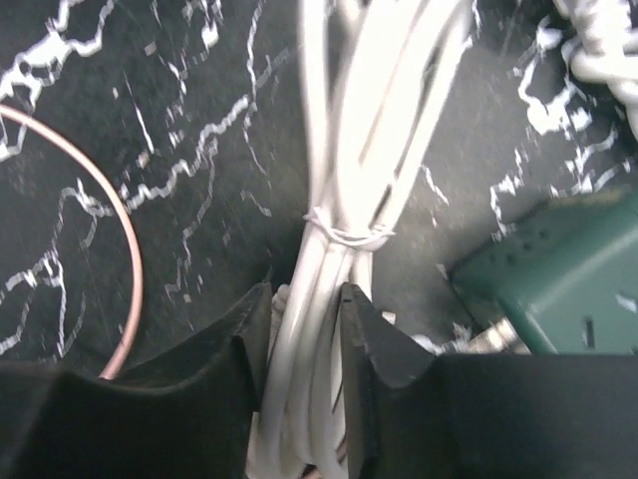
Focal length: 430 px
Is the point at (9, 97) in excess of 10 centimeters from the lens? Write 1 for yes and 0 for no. 1
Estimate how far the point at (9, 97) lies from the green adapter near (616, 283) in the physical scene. 21.9 centimeters.
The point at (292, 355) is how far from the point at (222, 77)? 10.9 centimeters.
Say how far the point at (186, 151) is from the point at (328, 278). 7.9 centimeters.
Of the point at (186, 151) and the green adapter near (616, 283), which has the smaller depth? The green adapter near (616, 283).
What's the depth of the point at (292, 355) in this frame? 13.4 centimeters.
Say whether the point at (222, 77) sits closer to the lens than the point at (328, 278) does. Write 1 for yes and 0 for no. 0
